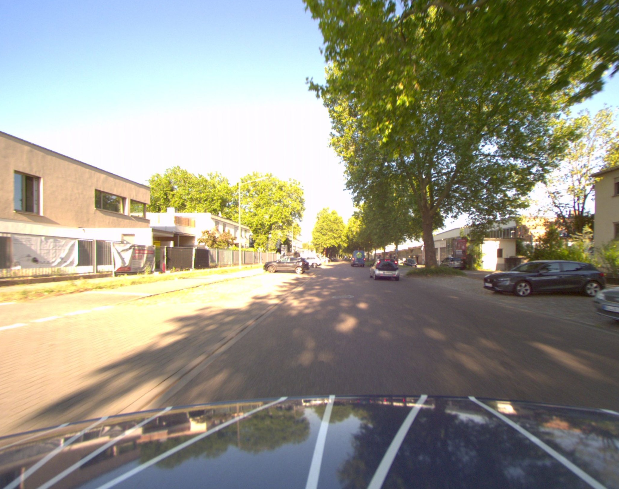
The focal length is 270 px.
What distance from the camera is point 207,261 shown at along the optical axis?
27483 mm

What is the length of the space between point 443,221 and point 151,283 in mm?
25728

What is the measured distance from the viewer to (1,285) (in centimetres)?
1133

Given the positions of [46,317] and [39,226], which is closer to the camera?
[46,317]

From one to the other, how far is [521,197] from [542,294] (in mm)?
15344

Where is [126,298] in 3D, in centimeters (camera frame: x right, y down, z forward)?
(-627, 189, 994)

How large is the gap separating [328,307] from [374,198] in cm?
1720

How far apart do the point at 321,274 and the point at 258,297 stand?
15.3 meters

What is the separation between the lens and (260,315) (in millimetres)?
7990

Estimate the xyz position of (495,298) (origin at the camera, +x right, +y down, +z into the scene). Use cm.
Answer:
(707, 205, 960)

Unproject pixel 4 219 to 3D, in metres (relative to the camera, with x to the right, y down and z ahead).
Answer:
(-16.09, -1.28, 16.04)

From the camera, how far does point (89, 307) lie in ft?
28.0

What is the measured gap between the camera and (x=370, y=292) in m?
11.5

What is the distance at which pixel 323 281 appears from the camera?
1881cm

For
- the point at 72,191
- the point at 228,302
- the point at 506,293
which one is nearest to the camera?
the point at 228,302

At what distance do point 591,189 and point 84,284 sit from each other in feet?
117

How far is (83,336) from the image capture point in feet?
19.0

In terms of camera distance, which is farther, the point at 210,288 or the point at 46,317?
the point at 210,288

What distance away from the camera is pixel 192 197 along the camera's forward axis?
58.7 metres

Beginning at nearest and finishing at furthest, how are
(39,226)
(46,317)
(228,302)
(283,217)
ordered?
(46,317) → (228,302) → (39,226) → (283,217)

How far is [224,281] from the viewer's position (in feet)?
52.9

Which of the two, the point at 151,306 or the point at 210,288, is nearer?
the point at 151,306

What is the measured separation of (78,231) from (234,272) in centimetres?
1058
